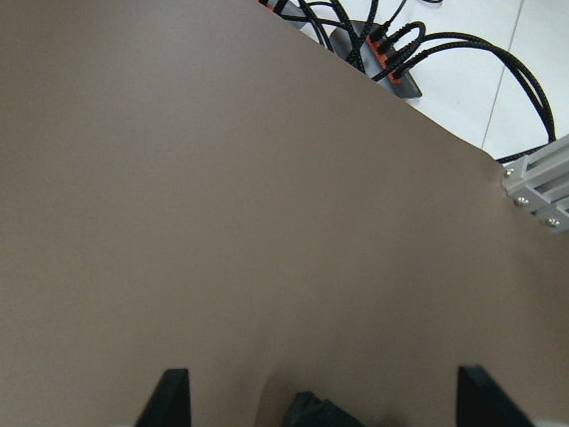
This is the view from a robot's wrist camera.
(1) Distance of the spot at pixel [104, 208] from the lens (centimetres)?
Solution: approx. 26.1 cm
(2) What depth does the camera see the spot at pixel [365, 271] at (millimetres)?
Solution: approx. 309 mm
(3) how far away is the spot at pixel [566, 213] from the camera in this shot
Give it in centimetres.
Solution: approx. 36.6 cm
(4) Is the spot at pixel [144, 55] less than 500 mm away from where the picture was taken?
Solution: yes
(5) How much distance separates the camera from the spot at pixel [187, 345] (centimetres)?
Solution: approx. 24.8 cm
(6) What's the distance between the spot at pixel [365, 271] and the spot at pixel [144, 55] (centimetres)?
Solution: approx. 20.5 cm
